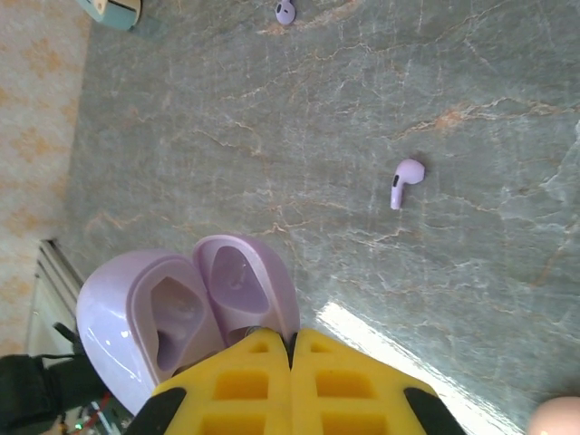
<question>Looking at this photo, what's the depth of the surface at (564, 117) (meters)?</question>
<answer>0.17 meters</answer>
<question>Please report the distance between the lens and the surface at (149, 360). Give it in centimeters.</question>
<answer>8 centimeters</answer>
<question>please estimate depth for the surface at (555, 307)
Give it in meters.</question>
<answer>0.18 meters</answer>
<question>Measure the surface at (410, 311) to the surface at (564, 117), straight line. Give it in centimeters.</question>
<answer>13 centimeters</answer>
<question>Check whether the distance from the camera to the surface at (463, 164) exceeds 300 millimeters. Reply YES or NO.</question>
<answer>NO</answer>
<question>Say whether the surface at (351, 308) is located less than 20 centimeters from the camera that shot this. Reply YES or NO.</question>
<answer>NO</answer>
